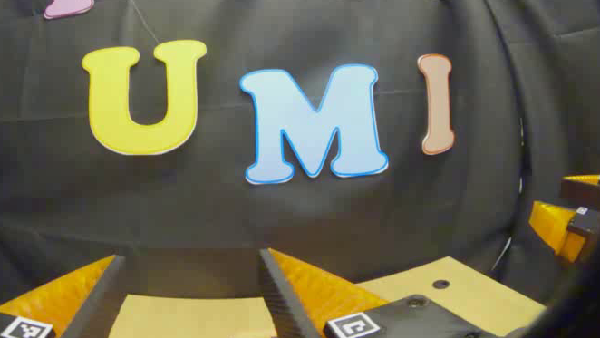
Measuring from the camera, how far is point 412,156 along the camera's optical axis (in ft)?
2.960

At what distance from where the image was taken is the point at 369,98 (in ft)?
2.761

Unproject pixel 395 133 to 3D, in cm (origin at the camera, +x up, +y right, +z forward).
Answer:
(10.9, 30.6, 87.5)

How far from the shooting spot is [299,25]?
0.782 metres

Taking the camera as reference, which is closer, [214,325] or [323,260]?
[214,325]

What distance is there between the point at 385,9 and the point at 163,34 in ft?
2.546

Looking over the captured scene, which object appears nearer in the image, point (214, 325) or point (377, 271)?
point (214, 325)

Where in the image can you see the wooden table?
[463, 294]

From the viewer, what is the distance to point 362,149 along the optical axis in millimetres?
848

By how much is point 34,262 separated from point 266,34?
1.113 metres

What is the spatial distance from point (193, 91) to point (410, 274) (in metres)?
0.959

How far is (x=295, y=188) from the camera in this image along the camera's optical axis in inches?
31.40

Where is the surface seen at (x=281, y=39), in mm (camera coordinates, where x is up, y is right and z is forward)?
(423, -33, 773)

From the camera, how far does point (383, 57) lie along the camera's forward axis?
0.856m

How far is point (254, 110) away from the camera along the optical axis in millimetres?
760

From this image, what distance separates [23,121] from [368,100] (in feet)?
3.621

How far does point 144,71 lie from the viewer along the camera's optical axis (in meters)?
0.700
